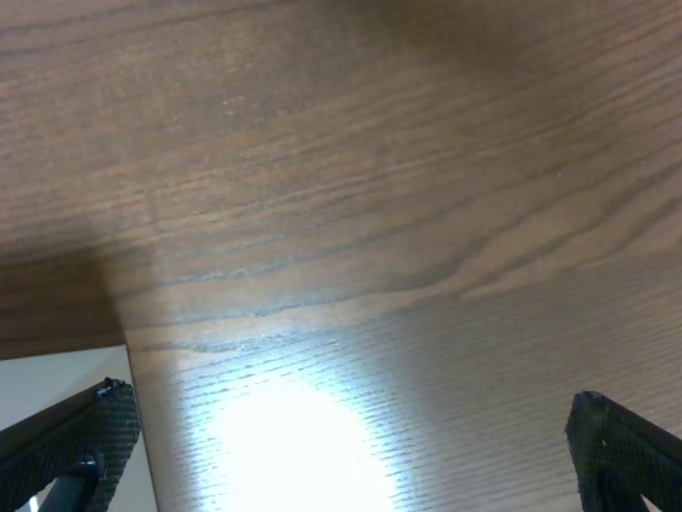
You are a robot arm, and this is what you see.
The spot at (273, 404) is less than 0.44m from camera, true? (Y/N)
Y
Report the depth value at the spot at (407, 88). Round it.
0.27m
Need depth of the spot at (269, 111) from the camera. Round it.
0.27m
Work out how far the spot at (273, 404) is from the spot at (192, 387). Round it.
0.05m
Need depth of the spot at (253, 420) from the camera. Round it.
0.29m
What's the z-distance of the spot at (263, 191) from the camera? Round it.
0.27m
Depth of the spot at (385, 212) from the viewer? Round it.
0.28m
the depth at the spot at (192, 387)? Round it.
0.29m
